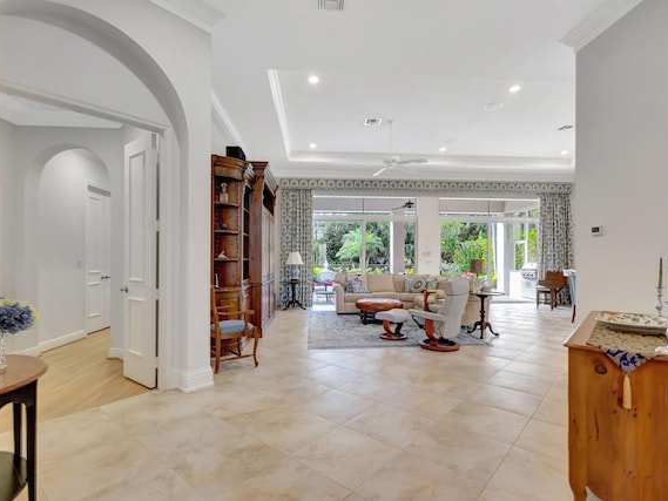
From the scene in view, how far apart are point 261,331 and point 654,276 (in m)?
4.60

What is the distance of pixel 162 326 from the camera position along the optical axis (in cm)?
319

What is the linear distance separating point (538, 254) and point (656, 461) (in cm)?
847

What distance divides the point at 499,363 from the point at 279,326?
11.5 ft

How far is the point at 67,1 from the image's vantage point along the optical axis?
2399 millimetres

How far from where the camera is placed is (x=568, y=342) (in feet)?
5.26

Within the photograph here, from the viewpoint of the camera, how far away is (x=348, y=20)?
3075 mm

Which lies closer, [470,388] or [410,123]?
[470,388]

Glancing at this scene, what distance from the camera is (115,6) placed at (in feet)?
8.55

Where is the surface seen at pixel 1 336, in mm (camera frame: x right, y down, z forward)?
(-1488, 384, 1605)

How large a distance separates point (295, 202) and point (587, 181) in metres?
6.09

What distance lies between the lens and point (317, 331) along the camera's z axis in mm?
5617

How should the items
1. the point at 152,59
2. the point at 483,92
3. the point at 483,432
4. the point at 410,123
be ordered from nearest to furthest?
the point at 483,432, the point at 152,59, the point at 483,92, the point at 410,123

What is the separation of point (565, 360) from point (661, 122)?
110 inches

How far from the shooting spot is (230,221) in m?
4.51

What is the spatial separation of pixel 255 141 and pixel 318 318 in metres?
3.51

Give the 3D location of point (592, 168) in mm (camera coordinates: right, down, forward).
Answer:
(2315, -736, 3026)

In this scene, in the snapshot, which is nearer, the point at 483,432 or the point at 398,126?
the point at 483,432

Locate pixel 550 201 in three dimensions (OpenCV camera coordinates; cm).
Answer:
(554, -126, 869)

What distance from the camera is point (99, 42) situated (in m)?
2.75

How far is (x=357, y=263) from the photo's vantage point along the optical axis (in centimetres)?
896

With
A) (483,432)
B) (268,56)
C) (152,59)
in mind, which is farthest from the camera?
(268,56)

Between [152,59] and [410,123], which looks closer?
[152,59]
